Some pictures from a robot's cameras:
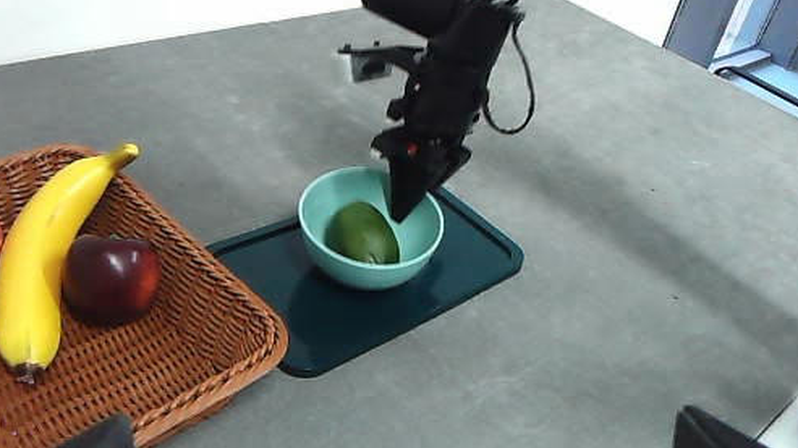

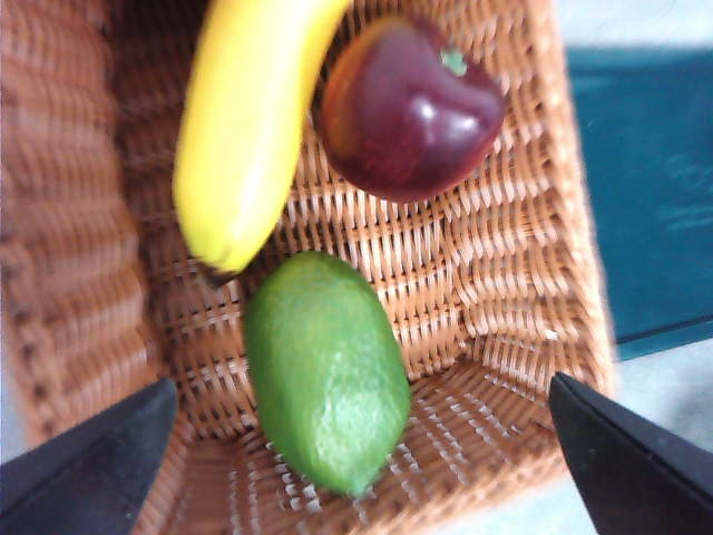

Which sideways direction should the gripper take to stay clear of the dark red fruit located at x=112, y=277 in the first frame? right
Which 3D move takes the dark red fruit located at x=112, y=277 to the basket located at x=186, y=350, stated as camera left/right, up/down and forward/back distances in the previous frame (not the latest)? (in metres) right: 0.041 m, down: 0.054 m and forward: 0.031 m
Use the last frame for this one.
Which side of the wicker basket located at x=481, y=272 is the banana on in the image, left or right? left
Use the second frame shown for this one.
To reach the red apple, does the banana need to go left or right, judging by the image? right
